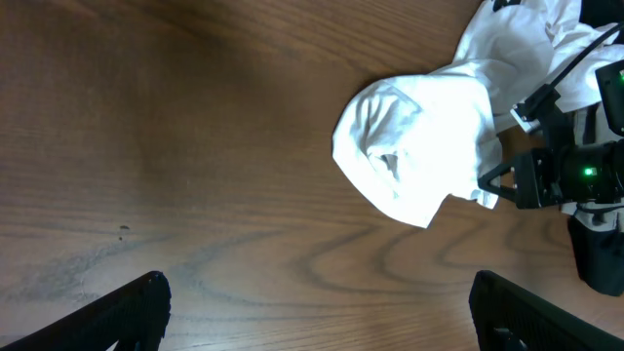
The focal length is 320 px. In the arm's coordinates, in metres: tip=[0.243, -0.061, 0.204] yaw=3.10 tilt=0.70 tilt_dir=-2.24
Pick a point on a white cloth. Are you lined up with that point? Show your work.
White cloth: at (416, 145)
Going straight down, the gripper lands at: (208, 231)
Offset right in the image ~ 0.215 m
Offset up in the image ~ 0.093 m
Image right, in the arm's axes = (cos(yaw), sin(yaw)) = (cos(3.10), sin(3.10)) = (-0.999, 0.042)
Image up, in the arm's axes = (-sin(yaw), cos(yaw)) = (-0.042, -0.999)
Move = offset right * image right + offset up * image up = 0.215 * (-0.999, 0.042) + 0.093 * (-0.042, -0.999) = (-0.219, -0.084) m
New position = tip + move = (0.243, -0.061) + (-0.219, -0.084) = (0.024, -0.145) m
Length of the move = sqrt((-0.219)**2 + (-0.084)**2) = 0.235 m
Lined up (within 0.02 m)? 0.235 >= 0.02, so no
